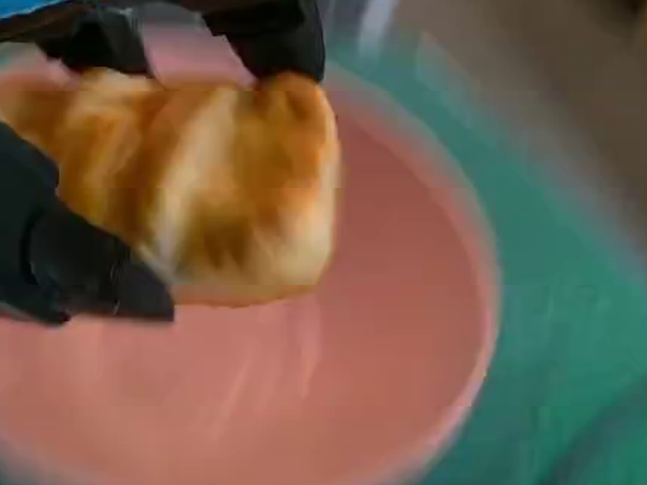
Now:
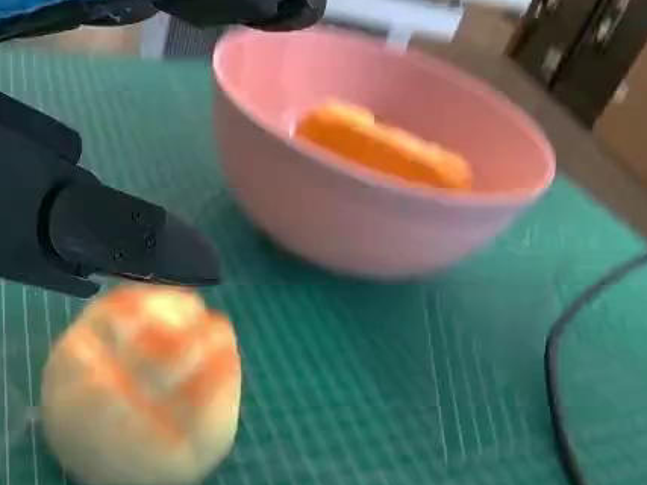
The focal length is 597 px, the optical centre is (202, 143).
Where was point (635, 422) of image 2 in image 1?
out of view
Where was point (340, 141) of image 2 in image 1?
hidden
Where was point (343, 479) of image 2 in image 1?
out of view
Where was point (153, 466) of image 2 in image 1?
out of view
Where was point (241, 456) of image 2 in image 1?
out of view
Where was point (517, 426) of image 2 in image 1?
out of view
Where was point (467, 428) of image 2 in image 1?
out of view
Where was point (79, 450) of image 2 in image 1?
out of view
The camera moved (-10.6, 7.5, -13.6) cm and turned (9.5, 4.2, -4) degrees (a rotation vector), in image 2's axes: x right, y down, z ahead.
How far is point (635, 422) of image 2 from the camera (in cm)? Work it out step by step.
Match in image 1: out of view, so can't triangulate
Depth: about 29.9 cm
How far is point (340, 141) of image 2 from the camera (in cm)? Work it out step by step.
Match in image 1: hidden, so can't triangulate
Depth: about 34.0 cm
